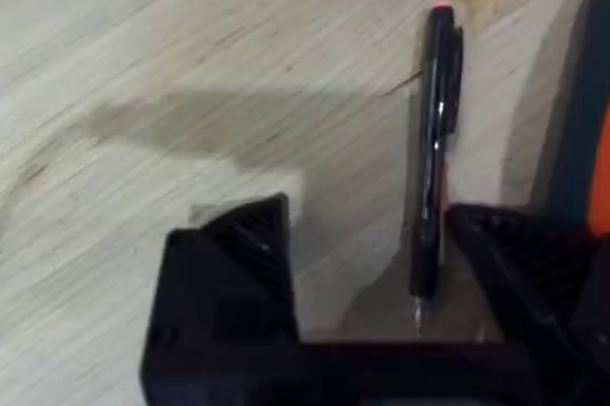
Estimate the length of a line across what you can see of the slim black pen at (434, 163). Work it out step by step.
Physical span: about 13.7 cm
Edge pixels: (424, 315), (446, 4)
Span in the image = sqrt((446 - 424)^2 + (315 - 4)^2) = 312 px
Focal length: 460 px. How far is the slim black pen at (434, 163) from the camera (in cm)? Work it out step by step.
Distance from the camera = focal length * physical span / span in the image = 460 * 13.7 / 312 = 20.2 cm
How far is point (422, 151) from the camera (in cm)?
20.3
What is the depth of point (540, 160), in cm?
21.0
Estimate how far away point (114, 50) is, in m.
0.206
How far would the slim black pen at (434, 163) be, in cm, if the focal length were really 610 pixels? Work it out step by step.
Distance from the camera = focal length * physical span / span in the image = 610 * 13.7 / 312 = 26.8 cm
